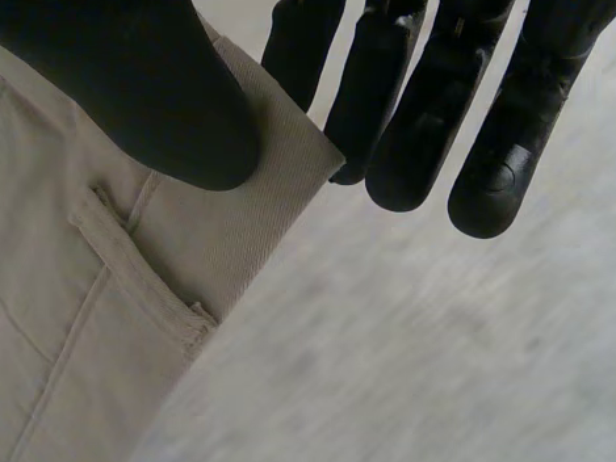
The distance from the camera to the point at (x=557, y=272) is 58 cm.
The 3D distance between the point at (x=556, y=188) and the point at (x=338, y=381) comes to 34 cm.
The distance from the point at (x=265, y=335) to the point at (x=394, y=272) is 16 cm.
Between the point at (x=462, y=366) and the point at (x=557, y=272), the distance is 15 cm.
